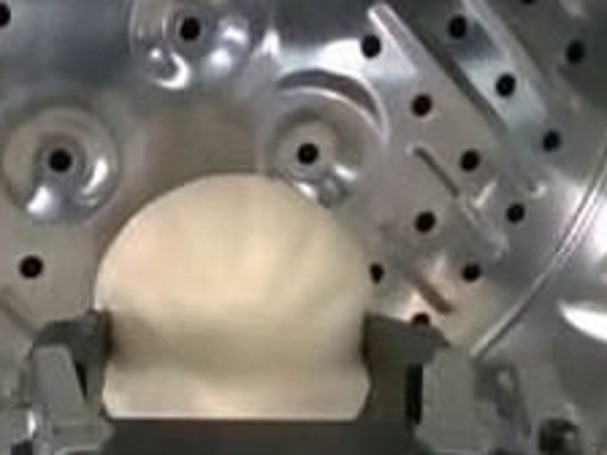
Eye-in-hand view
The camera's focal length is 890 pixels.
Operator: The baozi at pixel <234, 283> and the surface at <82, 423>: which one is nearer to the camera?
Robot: the surface at <82, 423>
